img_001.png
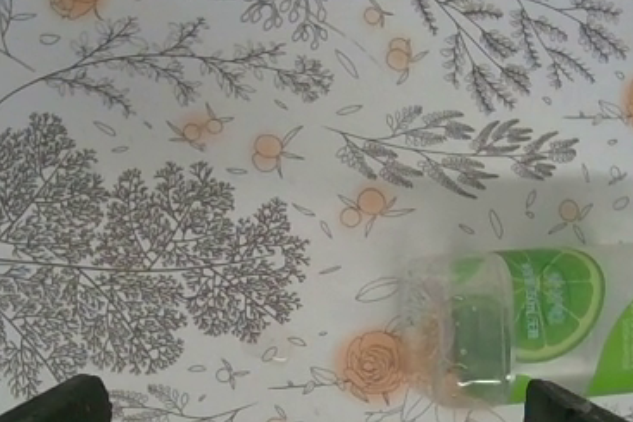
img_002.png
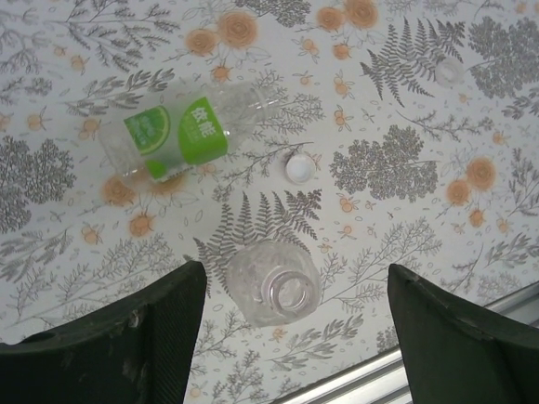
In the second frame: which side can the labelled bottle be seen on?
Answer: left
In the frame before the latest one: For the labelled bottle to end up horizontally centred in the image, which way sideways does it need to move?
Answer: left
